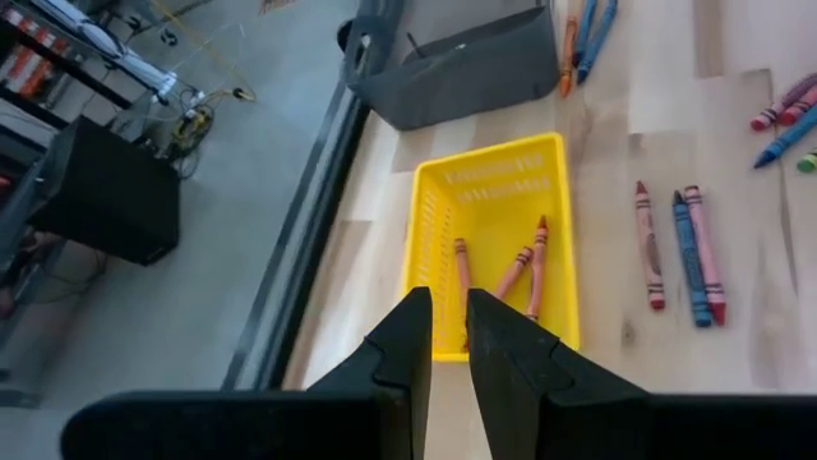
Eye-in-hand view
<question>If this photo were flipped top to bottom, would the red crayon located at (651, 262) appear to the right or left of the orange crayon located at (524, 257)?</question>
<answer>right</answer>
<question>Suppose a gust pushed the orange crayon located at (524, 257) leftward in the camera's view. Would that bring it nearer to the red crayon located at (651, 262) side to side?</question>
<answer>no</answer>
